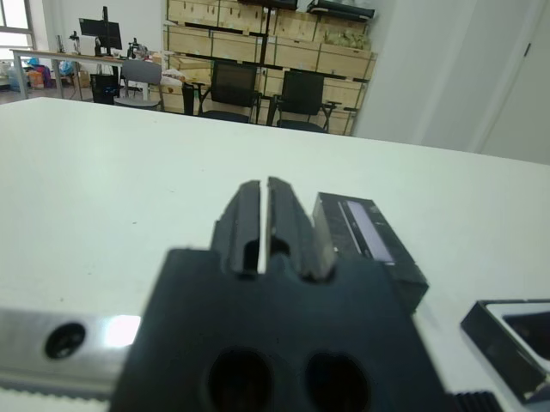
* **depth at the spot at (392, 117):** 2.4m
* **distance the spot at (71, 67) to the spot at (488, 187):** 4.5m
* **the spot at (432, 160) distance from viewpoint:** 0.5m
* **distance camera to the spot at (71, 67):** 3.3m
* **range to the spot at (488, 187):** 0.4m
